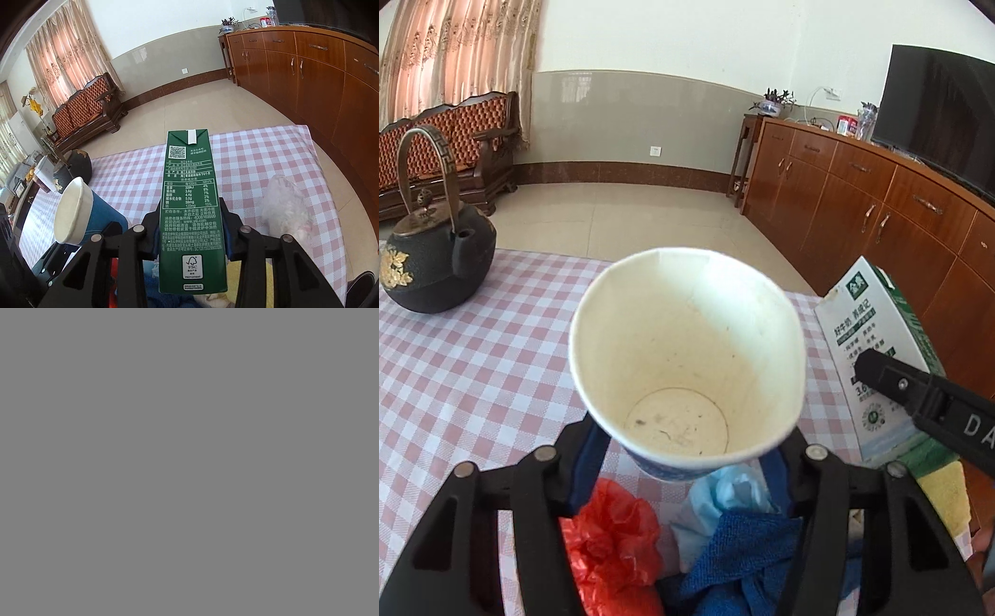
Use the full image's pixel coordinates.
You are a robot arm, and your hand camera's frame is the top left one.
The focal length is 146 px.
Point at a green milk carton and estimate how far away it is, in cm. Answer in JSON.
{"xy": [189, 208], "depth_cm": 8.8}
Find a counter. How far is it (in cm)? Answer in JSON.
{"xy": [261, 156], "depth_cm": 23.0}
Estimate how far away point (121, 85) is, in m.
1.96
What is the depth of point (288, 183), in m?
0.13
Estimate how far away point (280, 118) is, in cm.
101.1
